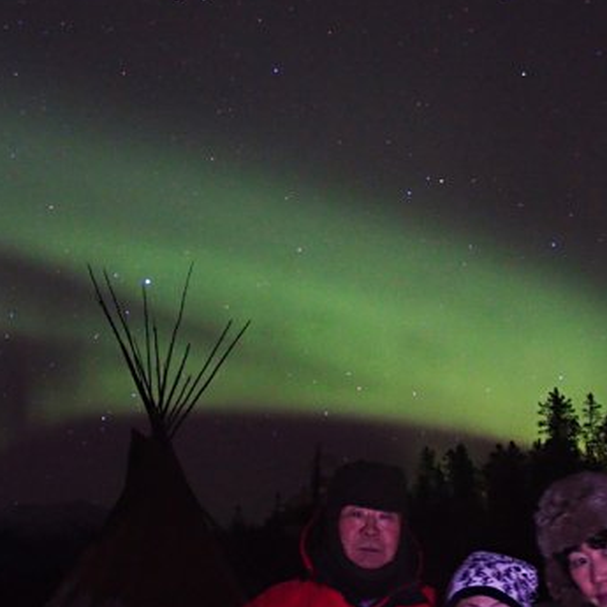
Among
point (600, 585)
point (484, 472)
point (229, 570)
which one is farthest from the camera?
point (484, 472)

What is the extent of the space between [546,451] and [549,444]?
259cm

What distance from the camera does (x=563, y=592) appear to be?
6.65ft

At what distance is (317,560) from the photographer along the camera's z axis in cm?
279

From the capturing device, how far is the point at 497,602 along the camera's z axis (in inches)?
86.7

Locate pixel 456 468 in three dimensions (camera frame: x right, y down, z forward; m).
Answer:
(9.26, 10.04, 67.82)

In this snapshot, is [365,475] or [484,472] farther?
[484,472]

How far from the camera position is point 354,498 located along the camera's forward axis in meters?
2.77

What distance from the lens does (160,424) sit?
16114mm

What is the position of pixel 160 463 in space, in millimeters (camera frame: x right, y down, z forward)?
(-1908, 2152, 15000)

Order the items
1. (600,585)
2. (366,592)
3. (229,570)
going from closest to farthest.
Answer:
(600,585)
(366,592)
(229,570)

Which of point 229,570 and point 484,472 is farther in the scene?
point 484,472

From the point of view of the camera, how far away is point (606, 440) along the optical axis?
213ft

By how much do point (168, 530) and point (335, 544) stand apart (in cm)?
1181

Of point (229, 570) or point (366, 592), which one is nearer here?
point (366, 592)

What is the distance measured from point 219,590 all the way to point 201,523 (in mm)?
1113

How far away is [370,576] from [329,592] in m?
0.11

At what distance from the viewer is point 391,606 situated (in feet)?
8.73

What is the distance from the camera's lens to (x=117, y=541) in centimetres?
1401

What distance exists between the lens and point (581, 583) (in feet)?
6.52

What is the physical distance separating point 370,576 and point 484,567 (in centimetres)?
51

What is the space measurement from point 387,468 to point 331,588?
1.14 feet

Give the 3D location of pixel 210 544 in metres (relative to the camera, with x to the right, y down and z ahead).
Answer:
(-1.20, 3.10, 14.34)
